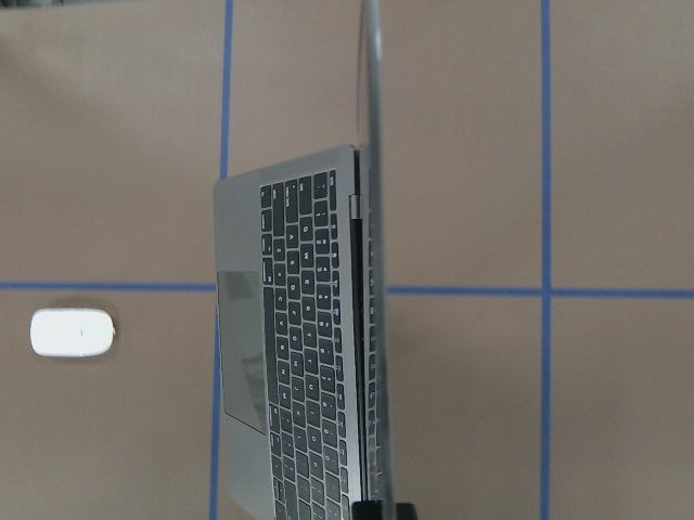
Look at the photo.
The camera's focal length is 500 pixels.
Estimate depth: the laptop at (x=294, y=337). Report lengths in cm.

30.5

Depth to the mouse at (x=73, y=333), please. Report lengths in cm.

66.1

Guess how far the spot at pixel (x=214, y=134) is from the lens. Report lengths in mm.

654

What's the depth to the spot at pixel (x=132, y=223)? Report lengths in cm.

66.4

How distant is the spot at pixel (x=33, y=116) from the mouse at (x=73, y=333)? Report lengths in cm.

30.7

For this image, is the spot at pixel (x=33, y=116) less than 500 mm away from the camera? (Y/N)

N.

